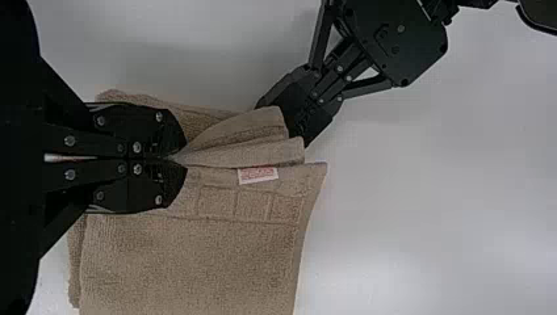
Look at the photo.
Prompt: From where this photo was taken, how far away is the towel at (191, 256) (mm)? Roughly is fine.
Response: roughly 243 mm

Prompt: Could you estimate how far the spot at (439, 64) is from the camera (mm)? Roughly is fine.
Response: roughly 301 mm

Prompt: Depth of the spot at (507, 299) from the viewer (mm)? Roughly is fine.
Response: roughly 405 mm

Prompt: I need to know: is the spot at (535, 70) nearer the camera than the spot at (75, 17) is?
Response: no

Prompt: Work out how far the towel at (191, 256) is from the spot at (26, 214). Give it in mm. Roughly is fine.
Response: roughly 163 mm

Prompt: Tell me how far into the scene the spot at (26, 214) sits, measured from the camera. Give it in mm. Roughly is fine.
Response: roughly 93 mm

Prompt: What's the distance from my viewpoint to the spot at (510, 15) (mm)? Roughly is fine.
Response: roughly 310 mm

